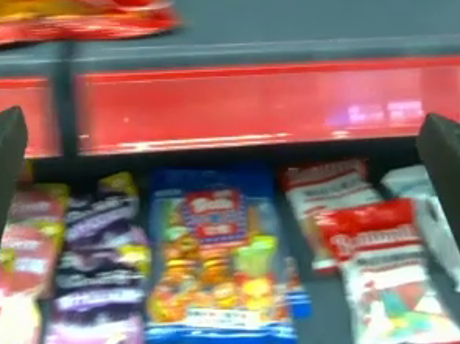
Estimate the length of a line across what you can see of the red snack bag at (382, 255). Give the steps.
Real size ~ 16.5 cm
Opposite edges: (367, 206), (411, 343)
Apparent size = sqrt((411 - 367)**2 + (343 - 206)**2) = 144 px
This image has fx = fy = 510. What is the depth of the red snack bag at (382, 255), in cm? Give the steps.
Distance from the camera = focal length * real size / apparent size = 510 * 16.5 / 144 = 58.4 cm
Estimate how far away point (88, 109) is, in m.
0.246
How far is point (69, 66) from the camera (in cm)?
24.5
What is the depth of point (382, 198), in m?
0.682
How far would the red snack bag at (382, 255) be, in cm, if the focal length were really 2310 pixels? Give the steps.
Distance from the camera = focal length * real size / apparent size = 2310 * 16.5 / 144 = 264.7 cm
